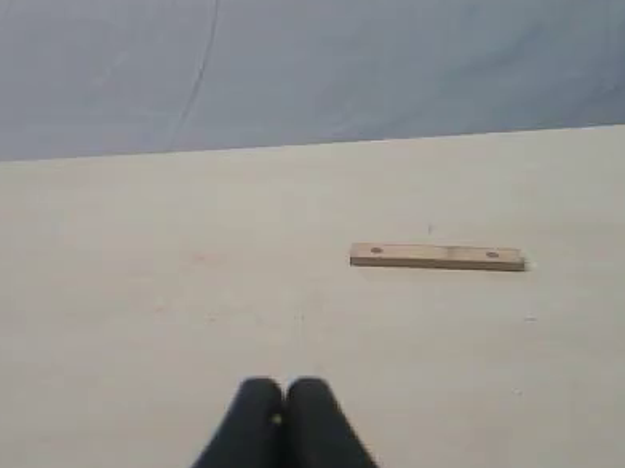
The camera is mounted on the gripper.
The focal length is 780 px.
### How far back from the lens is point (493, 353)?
Its depth is about 44.5 cm.

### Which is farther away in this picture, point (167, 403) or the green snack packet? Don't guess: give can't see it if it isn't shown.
can't see it

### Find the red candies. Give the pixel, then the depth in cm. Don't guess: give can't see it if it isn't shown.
can't see it

